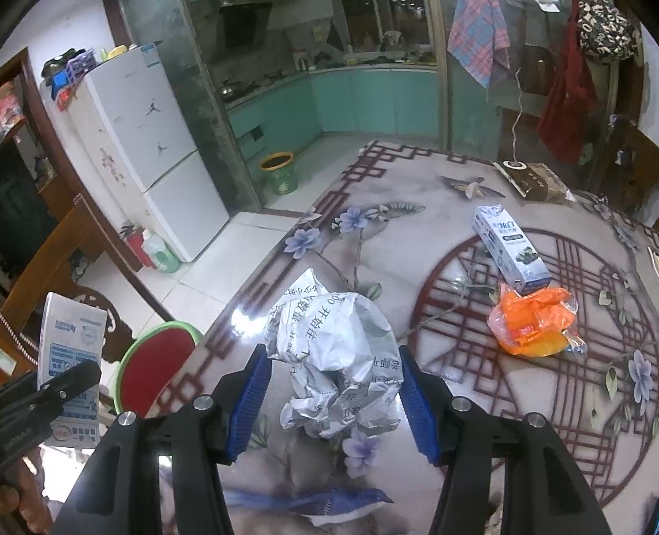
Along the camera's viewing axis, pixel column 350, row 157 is 223 centimetres out.
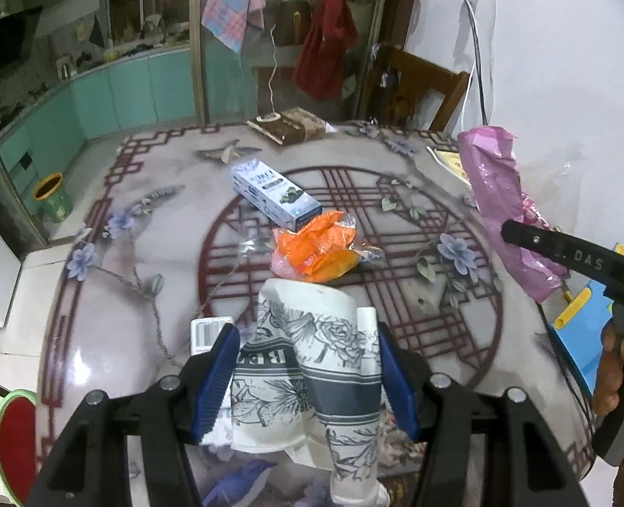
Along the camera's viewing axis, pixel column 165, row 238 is 34 centimetres out.
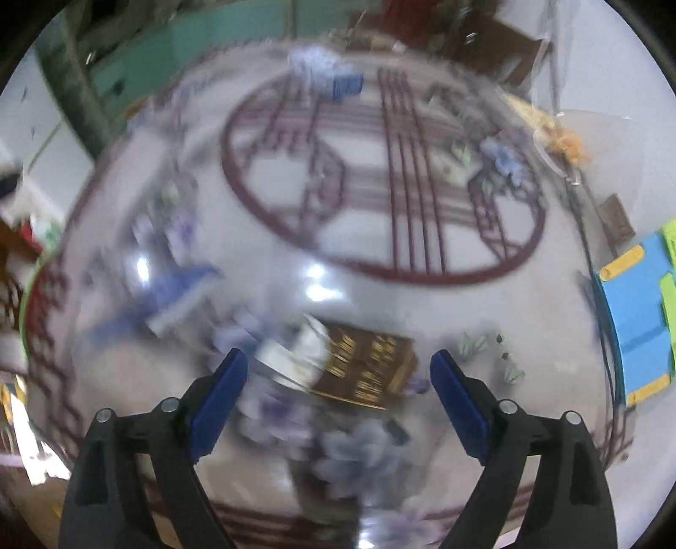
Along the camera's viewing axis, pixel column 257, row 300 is 18 centimetres out.
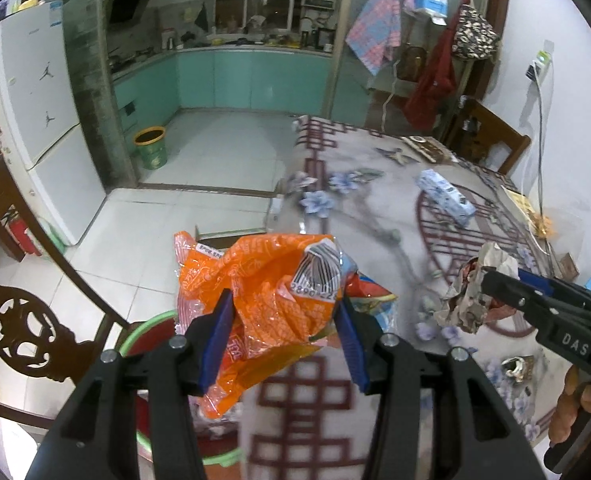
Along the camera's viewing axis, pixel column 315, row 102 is 227 centimetres out.
